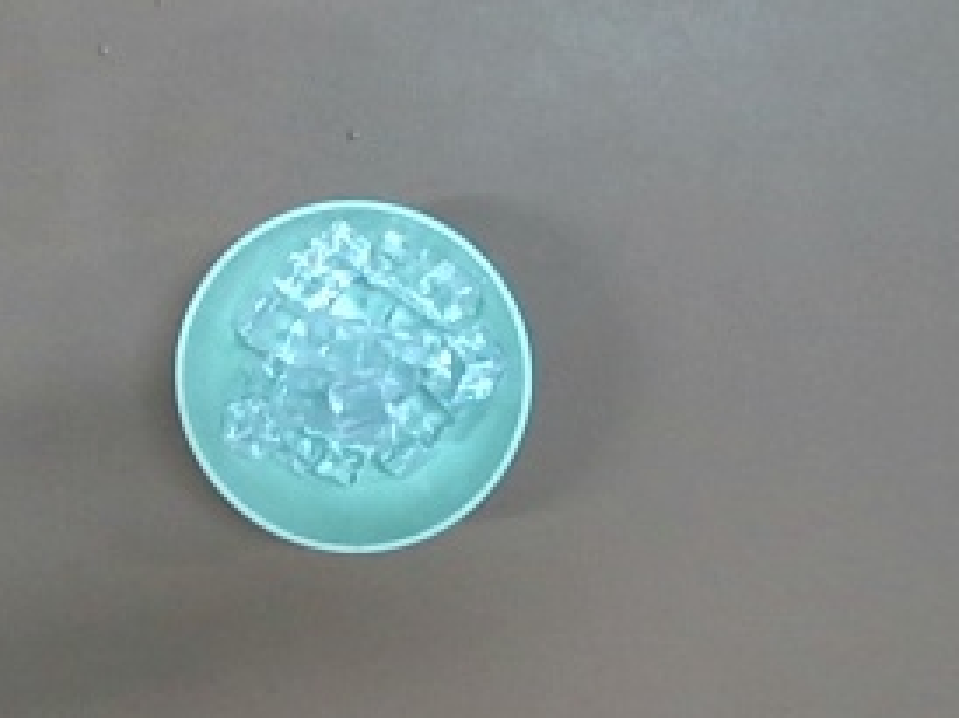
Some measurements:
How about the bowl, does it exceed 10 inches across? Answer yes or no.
no
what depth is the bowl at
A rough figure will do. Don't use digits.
twenty-one inches
